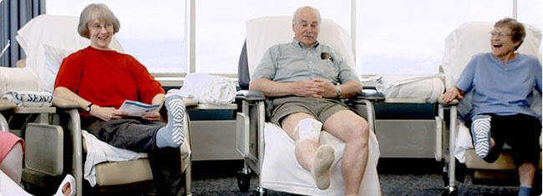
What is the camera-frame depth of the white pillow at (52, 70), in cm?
238.9
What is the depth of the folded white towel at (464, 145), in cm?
242.0
